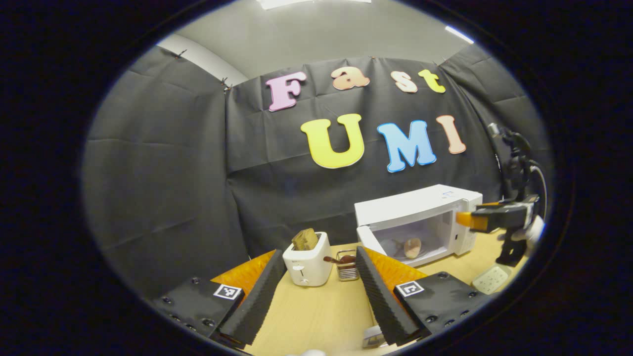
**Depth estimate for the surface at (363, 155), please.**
approx. 80.1cm

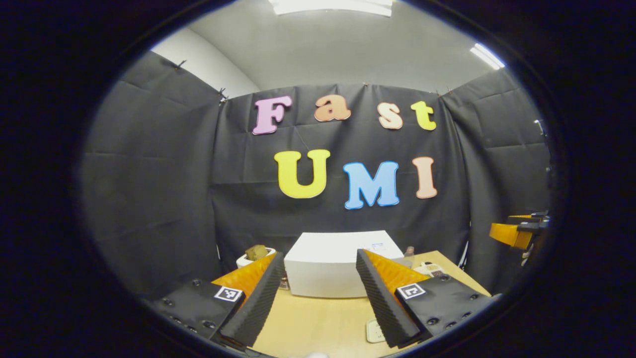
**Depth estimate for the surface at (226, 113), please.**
approx. 100.7cm

